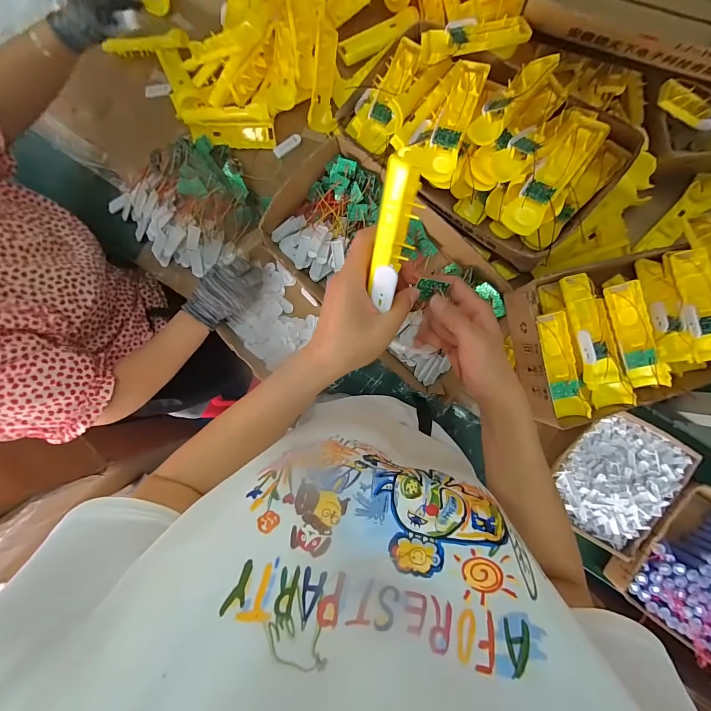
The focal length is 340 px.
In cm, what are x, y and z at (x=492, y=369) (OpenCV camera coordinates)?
(12.8, 1.3, 32.2)

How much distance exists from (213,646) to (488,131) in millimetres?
592

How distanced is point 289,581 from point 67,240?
67.2cm

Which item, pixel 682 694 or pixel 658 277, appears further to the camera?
pixel 658 277

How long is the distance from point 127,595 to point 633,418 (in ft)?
2.243

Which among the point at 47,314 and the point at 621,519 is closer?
the point at 47,314

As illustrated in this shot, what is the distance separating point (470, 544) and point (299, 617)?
118 mm

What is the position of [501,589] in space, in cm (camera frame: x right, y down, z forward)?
(8.9, 14.2, 20.9)

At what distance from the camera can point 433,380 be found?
2.023ft

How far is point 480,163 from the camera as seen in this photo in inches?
19.59

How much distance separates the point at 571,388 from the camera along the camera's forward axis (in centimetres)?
49.5

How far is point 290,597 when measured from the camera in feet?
0.584

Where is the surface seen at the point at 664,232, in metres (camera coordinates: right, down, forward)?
(0.541, -0.215, 0.604)

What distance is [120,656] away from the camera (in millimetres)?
145

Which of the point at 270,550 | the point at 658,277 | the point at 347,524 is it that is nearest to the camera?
the point at 270,550

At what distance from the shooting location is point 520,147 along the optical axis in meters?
0.476

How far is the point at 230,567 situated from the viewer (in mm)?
183

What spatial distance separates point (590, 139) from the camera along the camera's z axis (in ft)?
1.486

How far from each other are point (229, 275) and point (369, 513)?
46.8 centimetres

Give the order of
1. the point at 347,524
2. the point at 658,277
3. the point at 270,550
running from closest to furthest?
the point at 270,550 < the point at 347,524 < the point at 658,277

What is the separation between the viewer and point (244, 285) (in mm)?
580

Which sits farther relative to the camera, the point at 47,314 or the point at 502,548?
the point at 47,314

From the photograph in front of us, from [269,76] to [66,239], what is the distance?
45.6 centimetres
